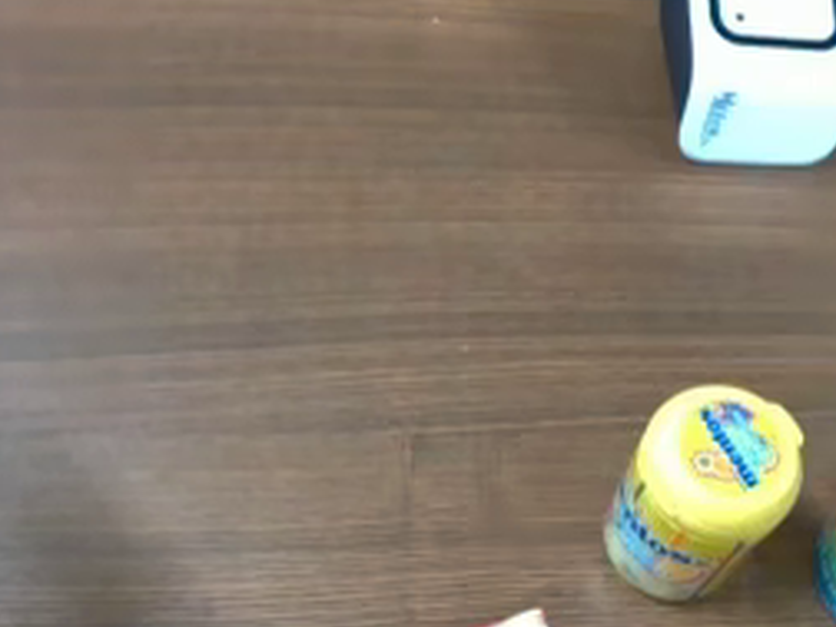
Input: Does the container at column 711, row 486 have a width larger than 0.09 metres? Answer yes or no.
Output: No.
